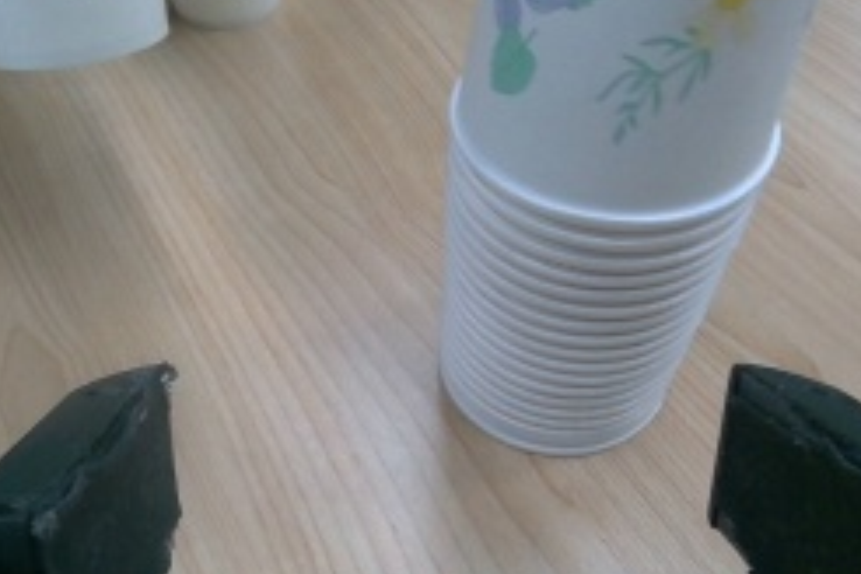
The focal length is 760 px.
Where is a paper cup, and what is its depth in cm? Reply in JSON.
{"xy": [61, 8], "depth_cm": 19.3}
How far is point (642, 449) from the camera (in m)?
0.228
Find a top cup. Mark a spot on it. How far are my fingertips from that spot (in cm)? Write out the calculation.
Where the fingertips would meet: at (443, 414), depth ~ 11.2 cm
Top cup: at (635, 47), depth ~ 12.7 cm
Ahead = object depth - fingertip depth = 12.7 - 11.2 = 1.5 cm
Right of the fingertips ~ 3.3 cm
Down from the fingertips ~ -6.1 cm
Distance = sqrt(ahead**2 + right**2 + down**2) = sqrt(1.5**2 + 3.3**2 + (-6.1)**2) = 7.1 cm
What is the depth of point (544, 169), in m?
0.149
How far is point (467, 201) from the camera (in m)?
0.174
